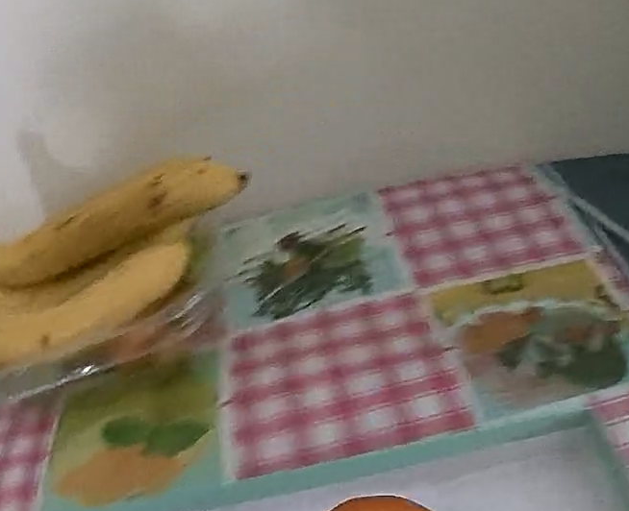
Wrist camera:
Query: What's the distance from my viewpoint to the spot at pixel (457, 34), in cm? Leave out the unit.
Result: 40.7
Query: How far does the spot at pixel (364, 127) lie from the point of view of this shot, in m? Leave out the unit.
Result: 0.440
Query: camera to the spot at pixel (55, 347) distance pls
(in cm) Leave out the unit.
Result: 30.8
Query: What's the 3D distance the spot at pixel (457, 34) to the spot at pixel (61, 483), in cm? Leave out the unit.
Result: 39.3
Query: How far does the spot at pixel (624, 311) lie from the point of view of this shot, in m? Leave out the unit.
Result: 0.317
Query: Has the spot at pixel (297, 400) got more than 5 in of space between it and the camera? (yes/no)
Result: Yes.
